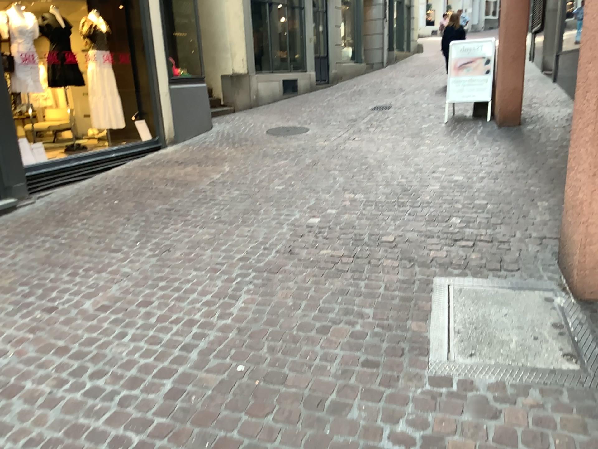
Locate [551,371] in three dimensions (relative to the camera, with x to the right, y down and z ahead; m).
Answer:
(1.12, 0.64, 2.16)

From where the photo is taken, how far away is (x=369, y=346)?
96.7 inches

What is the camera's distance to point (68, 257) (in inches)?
153

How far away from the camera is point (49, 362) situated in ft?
8.36

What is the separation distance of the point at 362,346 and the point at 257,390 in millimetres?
581

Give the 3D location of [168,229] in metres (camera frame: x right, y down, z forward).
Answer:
(-1.11, 0.04, 4.38)

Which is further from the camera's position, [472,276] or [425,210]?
[425,210]

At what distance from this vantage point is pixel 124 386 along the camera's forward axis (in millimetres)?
2316

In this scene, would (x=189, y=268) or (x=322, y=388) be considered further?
(x=189, y=268)

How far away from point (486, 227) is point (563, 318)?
4.21ft

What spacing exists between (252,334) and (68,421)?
0.94 metres

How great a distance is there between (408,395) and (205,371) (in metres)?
0.94

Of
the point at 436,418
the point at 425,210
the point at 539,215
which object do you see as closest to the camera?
the point at 436,418

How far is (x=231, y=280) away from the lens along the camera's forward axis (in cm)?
329

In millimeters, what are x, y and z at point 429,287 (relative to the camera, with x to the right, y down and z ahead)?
(816, 377, 2979)

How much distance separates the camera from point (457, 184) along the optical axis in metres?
4.74

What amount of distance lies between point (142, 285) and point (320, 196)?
2.09 metres

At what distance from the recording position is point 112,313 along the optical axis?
300cm

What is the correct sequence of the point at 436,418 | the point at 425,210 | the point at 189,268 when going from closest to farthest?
the point at 436,418 → the point at 189,268 → the point at 425,210

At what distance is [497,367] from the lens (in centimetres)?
222

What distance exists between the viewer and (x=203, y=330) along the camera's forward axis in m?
2.73

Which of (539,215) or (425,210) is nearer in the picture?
(539,215)

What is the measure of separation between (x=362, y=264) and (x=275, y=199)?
5.82 feet
